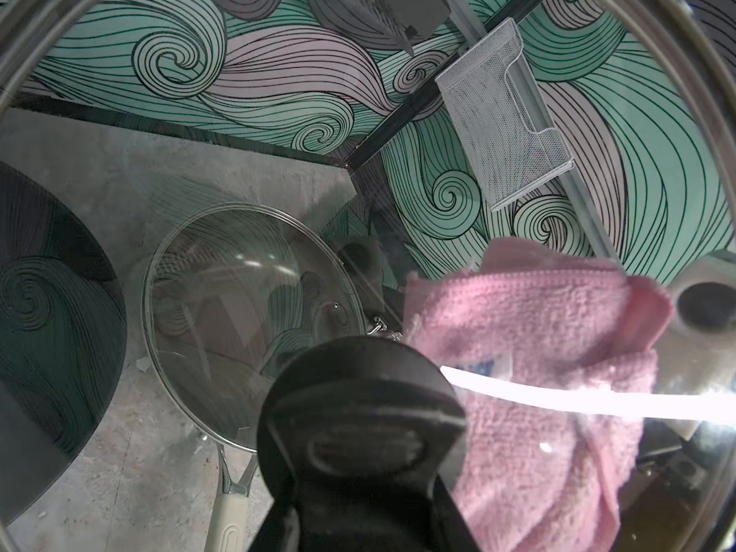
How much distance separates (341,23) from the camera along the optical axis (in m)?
0.537

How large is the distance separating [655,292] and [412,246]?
740 mm

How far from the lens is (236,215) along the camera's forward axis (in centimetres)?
44.6

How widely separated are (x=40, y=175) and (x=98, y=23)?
18.0 cm

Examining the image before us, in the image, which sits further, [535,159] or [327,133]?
[327,133]

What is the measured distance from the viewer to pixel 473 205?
0.743 metres

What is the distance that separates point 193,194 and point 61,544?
1.316ft

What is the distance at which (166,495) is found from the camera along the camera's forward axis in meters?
0.338

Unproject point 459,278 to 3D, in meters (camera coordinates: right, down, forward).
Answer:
(0.033, 0.001, 0.122)

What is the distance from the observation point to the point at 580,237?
0.637 meters

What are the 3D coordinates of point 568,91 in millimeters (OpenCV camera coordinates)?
(365, -314, 621)

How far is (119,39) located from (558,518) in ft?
1.963

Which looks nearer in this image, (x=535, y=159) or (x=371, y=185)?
(x=535, y=159)

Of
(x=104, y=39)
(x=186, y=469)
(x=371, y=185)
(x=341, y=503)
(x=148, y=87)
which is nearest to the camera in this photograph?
(x=341, y=503)

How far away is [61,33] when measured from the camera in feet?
0.379

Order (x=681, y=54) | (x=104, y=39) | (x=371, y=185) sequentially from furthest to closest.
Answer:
(x=371, y=185) → (x=104, y=39) → (x=681, y=54)

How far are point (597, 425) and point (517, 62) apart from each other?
0.670 meters

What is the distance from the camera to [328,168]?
0.779 metres

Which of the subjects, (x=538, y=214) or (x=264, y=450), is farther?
(x=538, y=214)

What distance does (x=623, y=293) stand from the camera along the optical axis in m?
0.117

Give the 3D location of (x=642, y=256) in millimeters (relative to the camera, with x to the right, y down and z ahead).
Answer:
(480, -31, 587)

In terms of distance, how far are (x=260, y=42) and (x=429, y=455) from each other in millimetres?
587

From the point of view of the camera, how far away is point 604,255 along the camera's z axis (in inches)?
23.70
